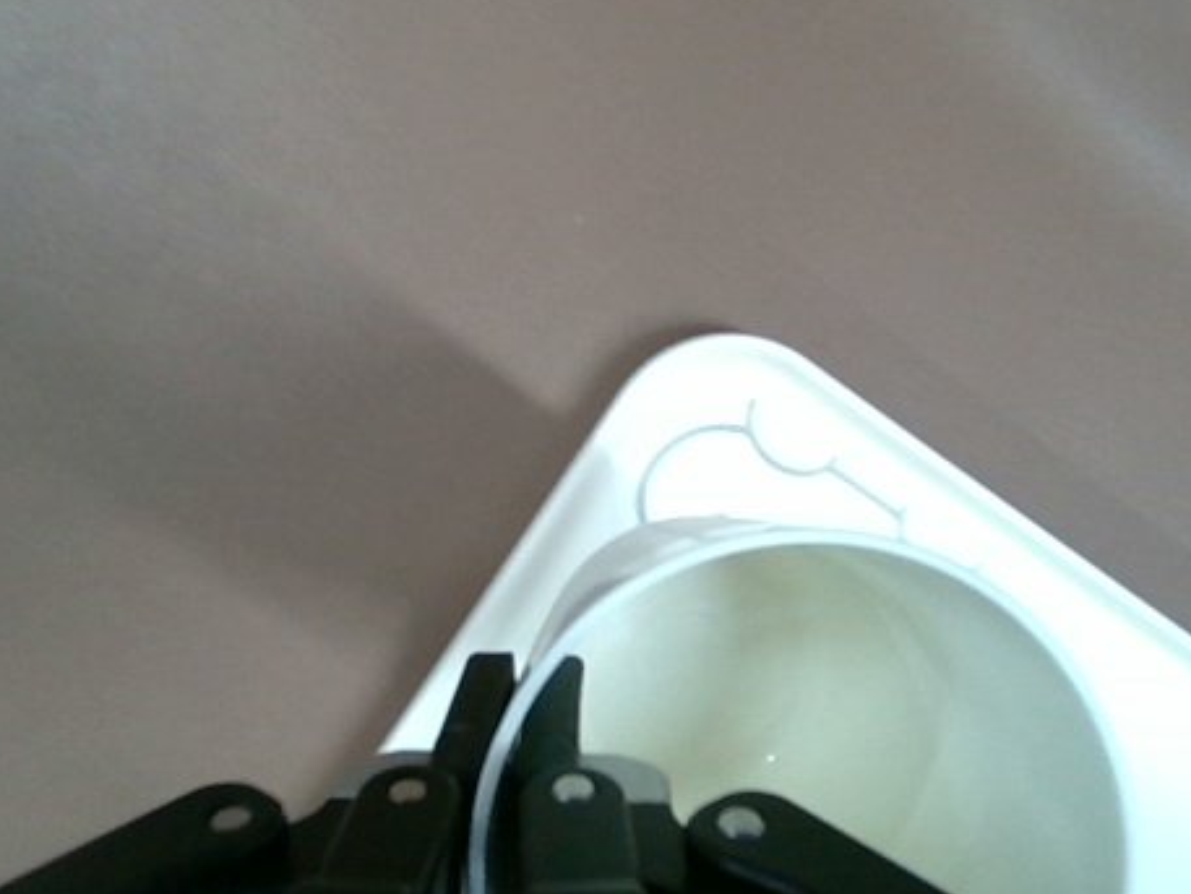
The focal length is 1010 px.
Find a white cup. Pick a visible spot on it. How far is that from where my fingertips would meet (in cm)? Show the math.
Where the fingertips would meet: at (518, 750), depth ~ 16.4 cm
White cup: at (843, 671), depth ~ 18.5 cm
Ahead = object depth - fingertip depth = 18.5 - 16.4 = 2.1 cm
Right of the fingertips ~ 5.8 cm
Down from the fingertips ~ -0.7 cm
Total distance = sqrt(ahead**2 + right**2 + down**2) = sqrt(2.1**2 + 5.8**2 + (-0.7)**2) = 6.2 cm
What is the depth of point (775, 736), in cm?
19.3
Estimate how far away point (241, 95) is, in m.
0.244
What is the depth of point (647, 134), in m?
0.257
